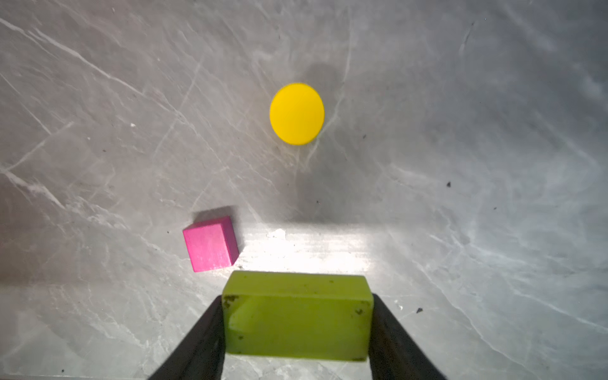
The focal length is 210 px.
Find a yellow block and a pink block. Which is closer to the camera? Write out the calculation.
Yellow block: pixel (296, 106), depth ≈ 11.4 cm
Pink block: pixel (210, 238), depth ≈ 14.6 cm
Compare the depths: 11.4 < 14.6
Answer: yellow block
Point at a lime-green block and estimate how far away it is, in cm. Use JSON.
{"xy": [290, 314], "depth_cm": 8.5}
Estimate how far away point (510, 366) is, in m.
0.161
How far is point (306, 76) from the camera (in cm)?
14.1
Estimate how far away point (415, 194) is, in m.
0.147
